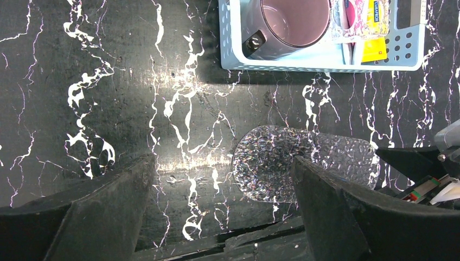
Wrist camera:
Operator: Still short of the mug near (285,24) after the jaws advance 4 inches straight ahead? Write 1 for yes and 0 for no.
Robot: 1
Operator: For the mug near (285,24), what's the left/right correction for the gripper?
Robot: 8.2 centimeters to the right
